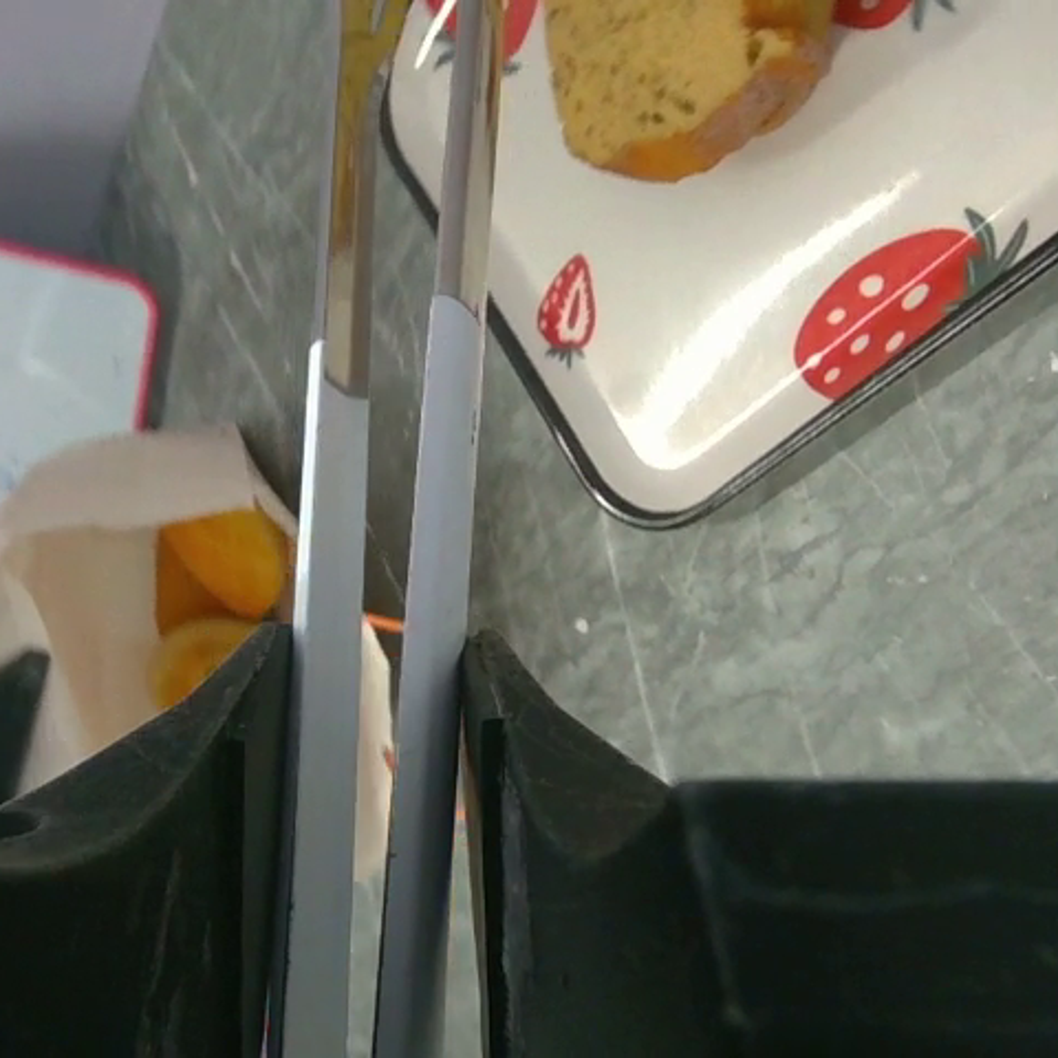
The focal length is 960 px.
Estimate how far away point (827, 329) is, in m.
0.321
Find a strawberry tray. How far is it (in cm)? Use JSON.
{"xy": [724, 298], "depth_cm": 35.0}
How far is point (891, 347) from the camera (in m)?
0.301
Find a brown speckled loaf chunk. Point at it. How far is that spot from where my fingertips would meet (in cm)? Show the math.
Where the fingertips would meet: pixel (383, 645), depth ≈ 14.9 cm
Brown speckled loaf chunk: pixel (686, 76), depth ≈ 29.3 cm
Ahead = object depth − fingertip depth = 29.3 − 14.9 = 14.4 cm
Right of the fingertips ≈ 8.8 cm
Down from the fingertips ≈ -15.7 cm
Distance = √(ahead² + right² + down²) = √(14.4² + 8.8² + (-15.7)²) = 23.0 cm
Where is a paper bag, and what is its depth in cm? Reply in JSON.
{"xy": [42, 585], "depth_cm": 44.0}
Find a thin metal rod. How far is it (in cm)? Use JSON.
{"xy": [413, 957], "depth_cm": 11.7}
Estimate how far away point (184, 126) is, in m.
0.630
